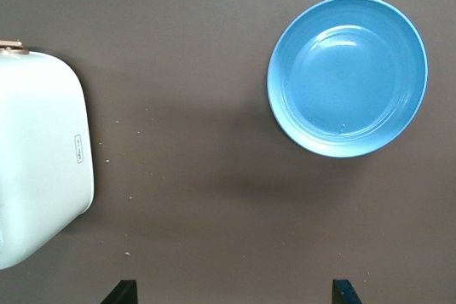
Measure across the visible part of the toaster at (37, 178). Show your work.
Real size ~ 23.4 cm
Edge pixels: (37, 53), (37, 249)
Size in the image = 249 - 53 = 196 px
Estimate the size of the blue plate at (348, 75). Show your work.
Real size ~ 19.7 cm
Edge pixels: (288, 135), (406, 17)
Size in the image = sqrt((406 - 288)**2 + (135 - 17)**2) = 167 px
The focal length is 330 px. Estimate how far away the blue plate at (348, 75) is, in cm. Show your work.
Distance = focal length * real size / size in the image = 330 * 19.7 / 167 = 38.9 cm
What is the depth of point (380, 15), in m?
0.396
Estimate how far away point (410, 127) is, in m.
0.454
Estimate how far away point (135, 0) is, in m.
0.411
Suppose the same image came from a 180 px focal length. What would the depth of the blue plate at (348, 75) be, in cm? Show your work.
Distance = focal length * real size / size in the image = 180 * 19.7 / 167 = 21.2 cm
